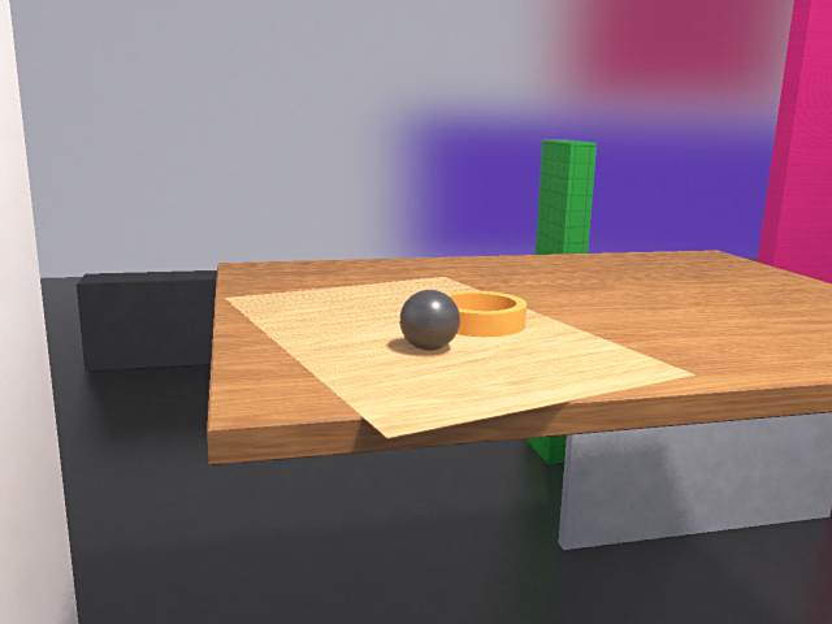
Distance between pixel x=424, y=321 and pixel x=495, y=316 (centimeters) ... 10.2 centimeters
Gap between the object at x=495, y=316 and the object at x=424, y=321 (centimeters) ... 3.0 centimeters
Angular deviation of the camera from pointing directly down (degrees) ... 75 deg
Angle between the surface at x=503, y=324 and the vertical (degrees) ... 0 deg
